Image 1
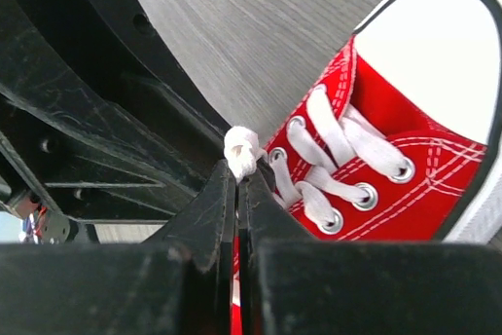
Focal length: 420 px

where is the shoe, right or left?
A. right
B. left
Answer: A
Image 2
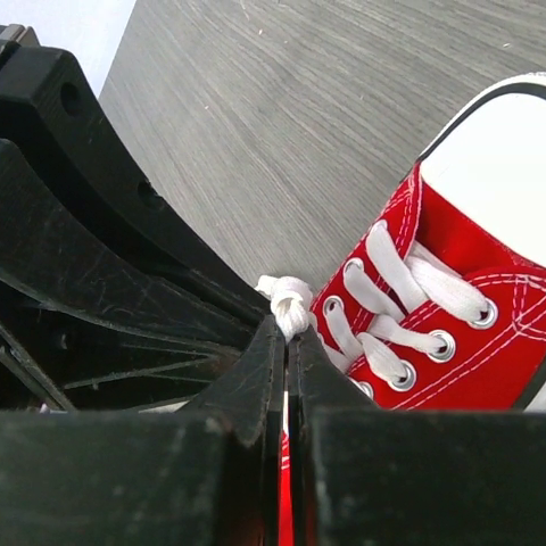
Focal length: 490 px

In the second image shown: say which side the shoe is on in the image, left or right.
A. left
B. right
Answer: B
